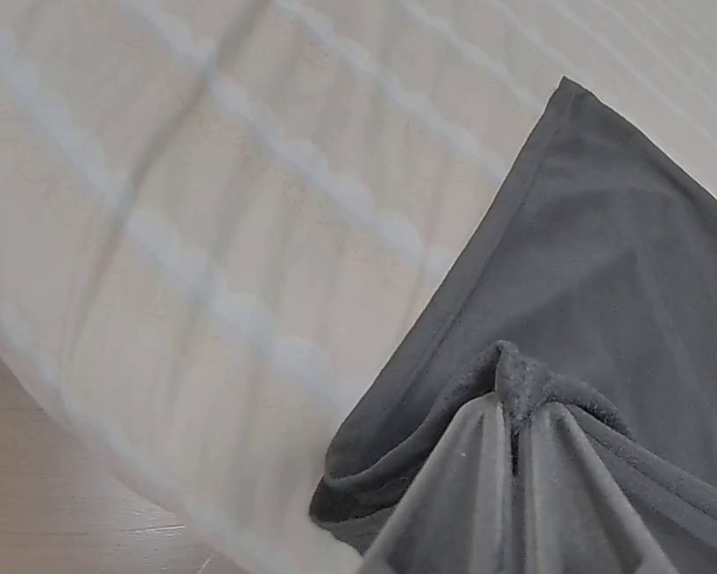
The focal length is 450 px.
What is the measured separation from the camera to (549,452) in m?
0.074

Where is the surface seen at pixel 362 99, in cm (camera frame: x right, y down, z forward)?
(-0.1, -10.5, 25.0)

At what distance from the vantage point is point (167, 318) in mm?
191

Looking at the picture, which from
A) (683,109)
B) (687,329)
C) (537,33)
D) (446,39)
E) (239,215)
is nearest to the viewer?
(239,215)

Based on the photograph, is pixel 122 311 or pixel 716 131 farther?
pixel 716 131

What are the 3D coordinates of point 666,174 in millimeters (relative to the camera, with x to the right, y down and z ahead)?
(234, -79, 288)

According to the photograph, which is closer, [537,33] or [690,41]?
[537,33]

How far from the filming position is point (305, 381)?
198mm

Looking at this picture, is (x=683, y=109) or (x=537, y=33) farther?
(x=683, y=109)

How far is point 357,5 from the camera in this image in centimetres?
27.2

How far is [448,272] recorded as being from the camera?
8.99 inches

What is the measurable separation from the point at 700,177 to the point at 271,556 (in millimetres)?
424

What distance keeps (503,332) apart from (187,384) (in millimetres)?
139

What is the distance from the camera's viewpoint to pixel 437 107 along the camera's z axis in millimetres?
263

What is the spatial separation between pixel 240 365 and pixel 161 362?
0.102 ft

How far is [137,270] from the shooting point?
0.193 m

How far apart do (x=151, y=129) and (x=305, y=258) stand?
0.310 feet

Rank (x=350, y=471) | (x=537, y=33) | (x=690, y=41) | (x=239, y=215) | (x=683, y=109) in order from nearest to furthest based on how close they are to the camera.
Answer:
(x=350, y=471)
(x=239, y=215)
(x=537, y=33)
(x=683, y=109)
(x=690, y=41)

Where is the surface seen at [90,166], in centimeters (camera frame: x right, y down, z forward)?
(-12.2, -4.7, 19.7)

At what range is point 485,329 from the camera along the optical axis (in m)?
0.215

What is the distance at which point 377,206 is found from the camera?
23.1 centimetres

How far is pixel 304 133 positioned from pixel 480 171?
103 millimetres

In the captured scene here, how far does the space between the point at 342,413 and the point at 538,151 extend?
198 mm
